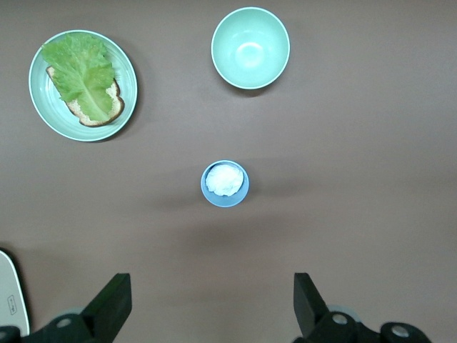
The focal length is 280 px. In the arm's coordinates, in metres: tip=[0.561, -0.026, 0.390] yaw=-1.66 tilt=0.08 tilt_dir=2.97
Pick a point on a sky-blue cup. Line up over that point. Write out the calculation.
Sky-blue cup: pixel (223, 201)
Spot straight below the gripper: (226, 173)
Error right in the image: about -0.008 m
Error up in the image: about -0.050 m
Image right, in the arm's axes = (cos(yaw), sin(yaw)) = (cos(-1.66), sin(-1.66)) = (-0.089, -0.996)
Image up, in the arm's axes = (-sin(yaw), cos(yaw)) = (0.996, -0.089)
Move = error right * image right + error up * image up = -0.008 * (-0.089, -0.996) + (-0.050) * (0.996, -0.089) = (-0.049, 0.012) m
Target = tip + move = (0.561, -0.026) + (-0.049, 0.012) = (0.512, -0.014) m
Length of the move = sqrt((-0.049)^2 + 0.012^2) = 0.050 m
Lined up to begin with (within 0.02 m)? 0.050 >= 0.02, so no
